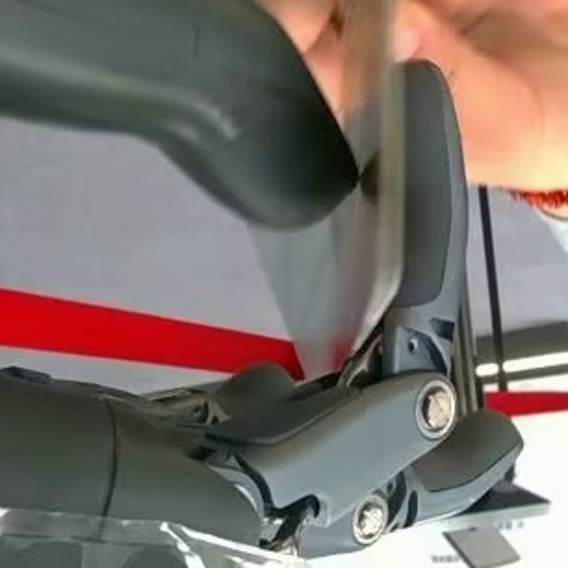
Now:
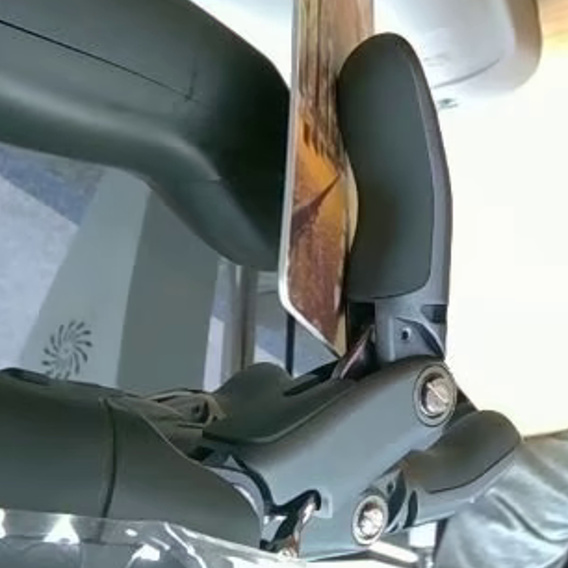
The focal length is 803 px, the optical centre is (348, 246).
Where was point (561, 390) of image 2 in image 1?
out of view
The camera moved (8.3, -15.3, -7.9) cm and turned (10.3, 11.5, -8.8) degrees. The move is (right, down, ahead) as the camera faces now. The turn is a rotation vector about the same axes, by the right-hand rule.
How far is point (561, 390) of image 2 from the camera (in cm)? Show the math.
Match in image 1: out of view, so can't triangulate
Estimated depth ≈ 55.4 cm
